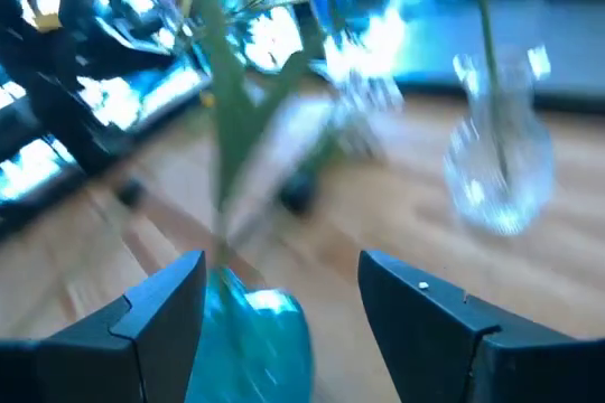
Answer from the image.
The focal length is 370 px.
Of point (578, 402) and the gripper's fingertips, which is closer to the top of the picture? the gripper's fingertips
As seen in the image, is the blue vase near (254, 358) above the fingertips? no
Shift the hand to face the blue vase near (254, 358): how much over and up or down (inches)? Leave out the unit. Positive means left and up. 0.4, -4.1
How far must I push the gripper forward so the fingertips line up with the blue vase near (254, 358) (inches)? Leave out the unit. 2.8
